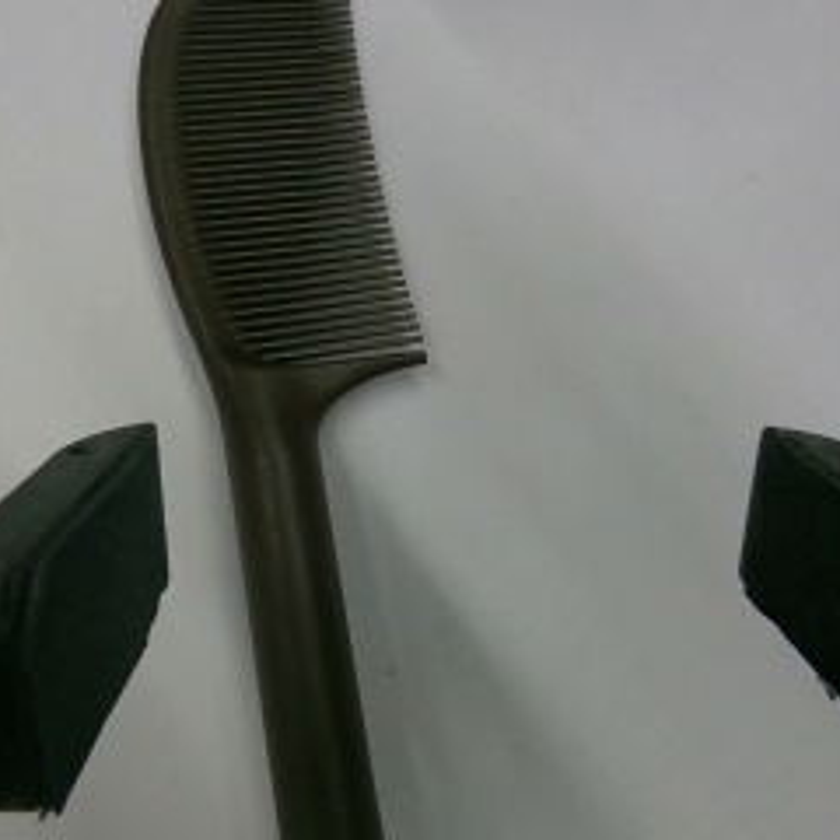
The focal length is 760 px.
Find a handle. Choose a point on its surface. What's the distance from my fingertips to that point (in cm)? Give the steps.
Where the fingertips would meet: pixel (446, 463), depth: about 11.2 cm
Handle: pixel (292, 586), depth: about 15.2 cm
Ahead = object depth - fingertip depth = 15.2 - 11.2 = 4.0 cm
Right of the fingertips: about -2.8 cm
Down from the fingertips: about 2.7 cm
Total distance = sqrt(ahead^2 + right^2 + down^2) = sqrt(4.0^2 + (-2.8)^2 + 2.7^2) = 5.6 cm
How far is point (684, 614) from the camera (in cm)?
16.6
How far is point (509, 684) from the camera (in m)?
0.160
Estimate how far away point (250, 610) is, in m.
0.155
